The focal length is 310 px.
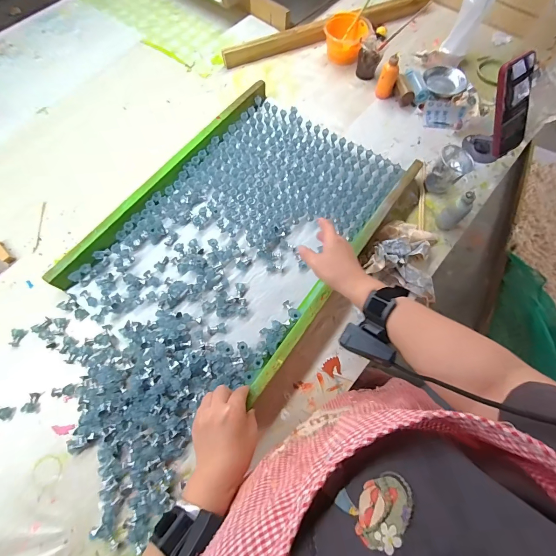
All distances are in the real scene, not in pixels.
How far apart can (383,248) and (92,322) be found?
0.529 m

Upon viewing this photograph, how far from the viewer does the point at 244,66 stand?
799 mm

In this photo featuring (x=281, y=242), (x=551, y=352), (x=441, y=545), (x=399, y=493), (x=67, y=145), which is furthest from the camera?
(x=551, y=352)

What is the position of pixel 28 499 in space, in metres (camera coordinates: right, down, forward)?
(-0.350, 0.310, 0.436)

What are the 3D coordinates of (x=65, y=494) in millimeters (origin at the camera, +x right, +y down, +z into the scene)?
(-300, 305, 440)

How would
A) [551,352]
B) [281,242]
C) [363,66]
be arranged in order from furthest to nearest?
[551,352] > [363,66] > [281,242]

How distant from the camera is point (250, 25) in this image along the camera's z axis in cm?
84.2

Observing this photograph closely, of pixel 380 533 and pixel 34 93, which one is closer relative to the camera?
pixel 380 533

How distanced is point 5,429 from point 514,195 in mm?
2182

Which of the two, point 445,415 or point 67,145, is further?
point 67,145

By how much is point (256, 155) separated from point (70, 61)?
1.915ft

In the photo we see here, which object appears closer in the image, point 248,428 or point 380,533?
point 380,533

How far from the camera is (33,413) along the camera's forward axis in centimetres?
47.9

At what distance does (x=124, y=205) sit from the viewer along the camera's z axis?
1.910ft

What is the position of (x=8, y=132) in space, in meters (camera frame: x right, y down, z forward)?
(-0.589, -0.319, 0.682)

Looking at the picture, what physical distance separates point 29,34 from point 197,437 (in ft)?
3.617

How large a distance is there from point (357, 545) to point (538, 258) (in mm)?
1891

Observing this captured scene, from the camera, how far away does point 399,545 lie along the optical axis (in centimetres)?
13.8

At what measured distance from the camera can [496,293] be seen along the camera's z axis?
1587 millimetres

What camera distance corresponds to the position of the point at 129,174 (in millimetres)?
668

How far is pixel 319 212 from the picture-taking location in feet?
2.016

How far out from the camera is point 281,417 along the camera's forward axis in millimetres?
484

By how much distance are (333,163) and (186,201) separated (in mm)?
312
